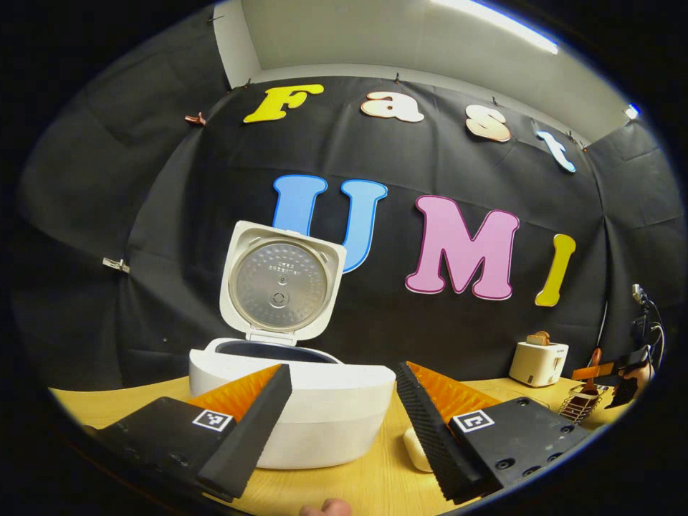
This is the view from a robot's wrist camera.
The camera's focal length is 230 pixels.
Operator: What distance is there between the spot at pixel (486, 171) and the spot at pixel (394, 312)? (in cm) No need to be exact. Just the number.
Robot: 60
Operator: What is the depth value of the spot at pixel (479, 386)? (in cm) No need to be exact. Just the number.
Robot: 54
Operator: How far does the spot at pixel (486, 171) lie from the point of view of this shot? (in cm) No need to be exact. Just the number.
Robot: 61
Operator: When you look at this photo, can you tell me which of the two, the spot at pixel (443, 191) or the spot at pixel (246, 324), is positioned farther away from the camera that took it?
Robot: spot at pixel (443, 191)
Operator: In this picture, how far from the camera is the spot at pixel (504, 286)? (in cm) No need to be exact. Just the number.
Robot: 56
Operator: Give the depth of the spot at pixel (532, 266) relative to the camera. (in cm) No need to be exact. Just the number.
Robot: 55
